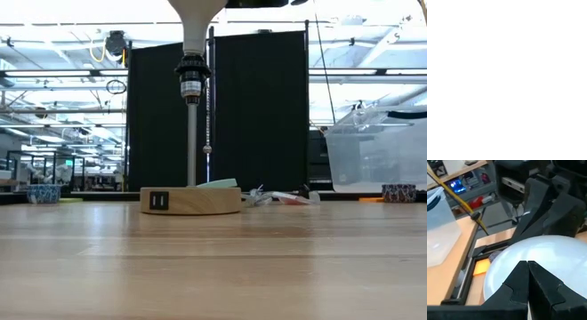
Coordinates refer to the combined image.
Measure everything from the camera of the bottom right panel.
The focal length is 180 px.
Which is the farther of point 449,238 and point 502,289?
point 449,238

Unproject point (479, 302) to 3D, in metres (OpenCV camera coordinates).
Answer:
(-0.088, 0.197, 0.573)

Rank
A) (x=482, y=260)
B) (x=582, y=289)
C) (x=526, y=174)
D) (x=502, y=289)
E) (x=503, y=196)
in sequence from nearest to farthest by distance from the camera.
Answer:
(x=502, y=289), (x=582, y=289), (x=526, y=174), (x=503, y=196), (x=482, y=260)

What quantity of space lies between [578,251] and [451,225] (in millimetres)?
870

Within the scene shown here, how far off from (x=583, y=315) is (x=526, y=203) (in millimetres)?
163

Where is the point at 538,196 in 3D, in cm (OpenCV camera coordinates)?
(3.3, -4.6, 18.9)

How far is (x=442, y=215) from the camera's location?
0.853 meters

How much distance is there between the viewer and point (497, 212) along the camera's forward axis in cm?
279.8

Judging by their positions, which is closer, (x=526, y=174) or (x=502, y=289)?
(x=502, y=289)

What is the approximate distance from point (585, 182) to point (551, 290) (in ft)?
0.515

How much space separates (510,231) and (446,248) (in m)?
0.318

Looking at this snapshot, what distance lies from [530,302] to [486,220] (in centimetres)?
285.0

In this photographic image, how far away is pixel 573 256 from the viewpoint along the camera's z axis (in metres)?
0.124

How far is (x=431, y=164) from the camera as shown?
220.9 centimetres

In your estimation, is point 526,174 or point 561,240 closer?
point 561,240

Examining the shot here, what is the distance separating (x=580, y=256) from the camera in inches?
4.87

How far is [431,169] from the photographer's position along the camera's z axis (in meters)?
2.151

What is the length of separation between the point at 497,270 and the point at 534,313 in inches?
2.12

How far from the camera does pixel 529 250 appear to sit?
0.135m

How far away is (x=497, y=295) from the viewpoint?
0.064 metres

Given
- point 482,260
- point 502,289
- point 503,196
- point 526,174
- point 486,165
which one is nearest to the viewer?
point 502,289

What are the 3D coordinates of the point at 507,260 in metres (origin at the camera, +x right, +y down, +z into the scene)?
(0.000, 0.016, 0.136)

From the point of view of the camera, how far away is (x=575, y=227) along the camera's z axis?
190mm
